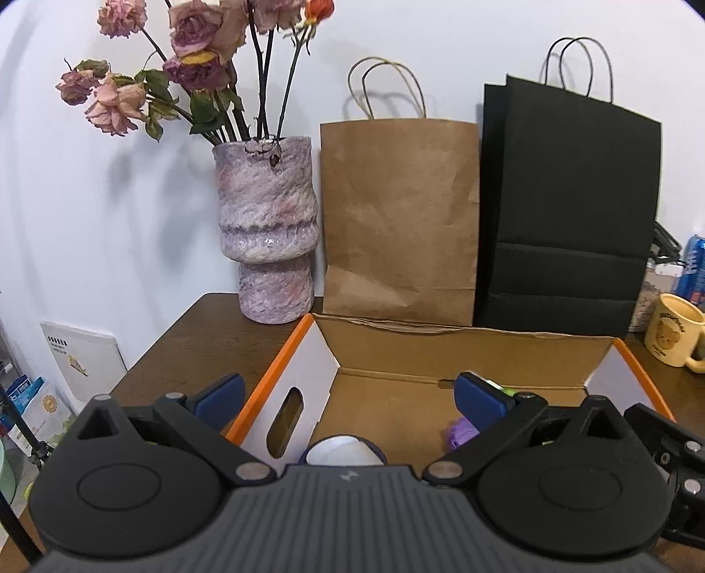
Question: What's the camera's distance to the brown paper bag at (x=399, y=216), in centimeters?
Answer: Roughly 40.0 cm.

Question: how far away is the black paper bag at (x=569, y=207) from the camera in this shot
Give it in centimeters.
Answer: Roughly 32.1 cm.

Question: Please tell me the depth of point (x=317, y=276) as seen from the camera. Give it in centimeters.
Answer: Roughly 49.5 cm.

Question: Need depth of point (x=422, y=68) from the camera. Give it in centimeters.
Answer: Roughly 36.7 cm.

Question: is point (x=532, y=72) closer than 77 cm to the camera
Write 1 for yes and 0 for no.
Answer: 1

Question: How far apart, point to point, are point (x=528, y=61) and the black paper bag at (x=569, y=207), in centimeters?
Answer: Roughly 23.2 cm.

